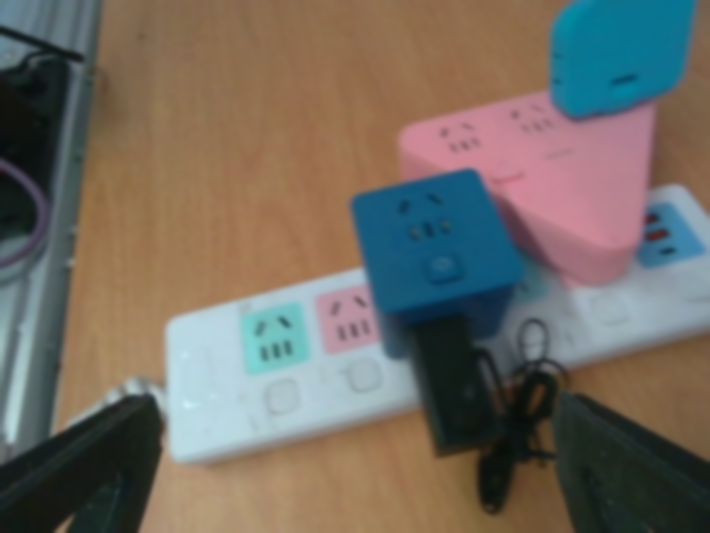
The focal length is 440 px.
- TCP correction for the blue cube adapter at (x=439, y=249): right 33 mm / up 1 mm
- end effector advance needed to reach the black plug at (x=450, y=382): 57 mm
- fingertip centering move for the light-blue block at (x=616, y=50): right 128 mm / up 74 mm
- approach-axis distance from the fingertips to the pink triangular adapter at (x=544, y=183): 143 mm
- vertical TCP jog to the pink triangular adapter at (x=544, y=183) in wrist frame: up 13 mm
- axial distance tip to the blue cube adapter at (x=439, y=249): 88 mm
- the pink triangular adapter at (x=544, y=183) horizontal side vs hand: right
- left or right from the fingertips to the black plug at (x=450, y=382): right
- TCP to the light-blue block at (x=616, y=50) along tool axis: 167 mm
